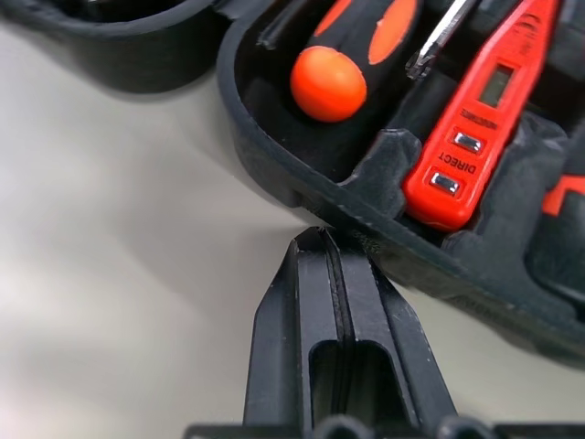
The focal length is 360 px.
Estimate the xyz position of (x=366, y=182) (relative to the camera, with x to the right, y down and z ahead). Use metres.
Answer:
(0.019, -0.010, 0.096)

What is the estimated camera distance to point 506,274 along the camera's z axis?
92 mm

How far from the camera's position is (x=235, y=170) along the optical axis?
0.360ft

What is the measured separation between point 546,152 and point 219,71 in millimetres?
96

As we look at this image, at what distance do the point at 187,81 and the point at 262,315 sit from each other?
0.084 meters

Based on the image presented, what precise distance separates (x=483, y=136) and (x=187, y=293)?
94 millimetres

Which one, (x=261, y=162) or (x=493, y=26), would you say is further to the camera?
(x=493, y=26)

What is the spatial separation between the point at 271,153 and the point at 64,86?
7.7 centimetres

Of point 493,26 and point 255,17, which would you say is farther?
point 493,26

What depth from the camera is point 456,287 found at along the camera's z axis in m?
0.083

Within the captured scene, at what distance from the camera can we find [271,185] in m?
0.097

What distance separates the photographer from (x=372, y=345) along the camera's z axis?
5.8cm

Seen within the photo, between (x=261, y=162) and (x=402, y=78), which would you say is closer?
(x=261, y=162)

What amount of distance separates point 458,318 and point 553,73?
0.083 metres

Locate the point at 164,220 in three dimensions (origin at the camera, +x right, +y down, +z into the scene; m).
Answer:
(-0.036, 0.000, 0.103)

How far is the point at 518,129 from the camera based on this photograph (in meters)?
0.109

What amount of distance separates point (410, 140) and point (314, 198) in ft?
0.119

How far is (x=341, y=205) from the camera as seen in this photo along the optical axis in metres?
0.079

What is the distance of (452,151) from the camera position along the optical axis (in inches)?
3.97

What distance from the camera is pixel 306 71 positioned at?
10.3 centimetres

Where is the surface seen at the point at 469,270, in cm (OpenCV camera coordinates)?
(3.9, 1.1, 7.9)
